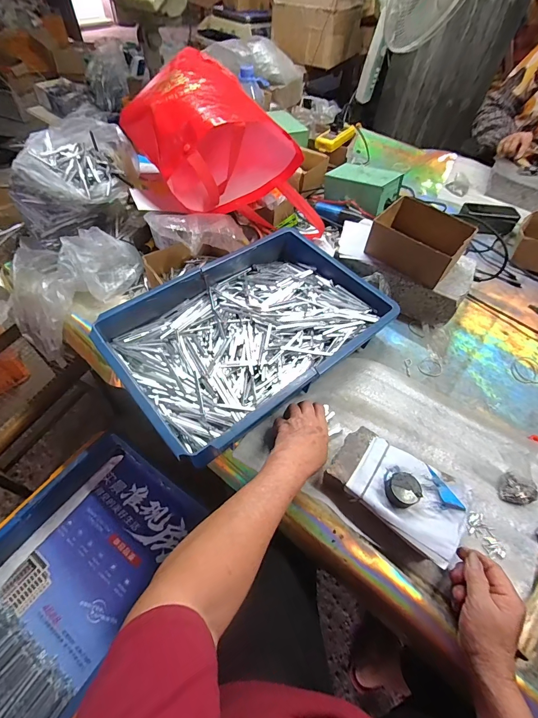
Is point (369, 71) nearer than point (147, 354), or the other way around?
point (147, 354)

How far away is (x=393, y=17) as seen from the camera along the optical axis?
103.3 centimetres

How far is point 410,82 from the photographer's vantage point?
1.402m

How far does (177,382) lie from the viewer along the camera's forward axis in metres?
0.500

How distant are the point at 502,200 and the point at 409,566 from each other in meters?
0.945

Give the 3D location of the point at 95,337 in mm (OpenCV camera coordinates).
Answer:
(-252, -32, 493)

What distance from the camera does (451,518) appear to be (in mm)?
408

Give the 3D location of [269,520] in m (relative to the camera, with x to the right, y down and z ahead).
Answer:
(0.000, 0.164, 0.344)

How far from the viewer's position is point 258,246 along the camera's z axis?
2.097 feet

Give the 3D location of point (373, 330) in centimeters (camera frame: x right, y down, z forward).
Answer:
(17.2, -4.7, 55.9)

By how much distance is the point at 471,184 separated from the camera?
934mm

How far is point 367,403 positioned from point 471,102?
158.8cm

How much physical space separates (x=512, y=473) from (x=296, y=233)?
521mm

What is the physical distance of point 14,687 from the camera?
49.4 centimetres

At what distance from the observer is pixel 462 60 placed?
1.275m

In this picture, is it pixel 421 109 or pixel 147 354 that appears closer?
pixel 147 354

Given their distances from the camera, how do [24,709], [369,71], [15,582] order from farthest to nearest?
[369,71], [15,582], [24,709]

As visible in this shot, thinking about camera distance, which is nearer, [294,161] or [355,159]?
[294,161]

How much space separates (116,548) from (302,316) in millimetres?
547

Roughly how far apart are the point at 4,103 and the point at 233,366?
2502 millimetres

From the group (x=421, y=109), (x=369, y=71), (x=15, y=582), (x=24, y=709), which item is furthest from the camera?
(x=421, y=109)

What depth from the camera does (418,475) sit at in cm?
43.9

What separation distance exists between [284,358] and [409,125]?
5.050ft
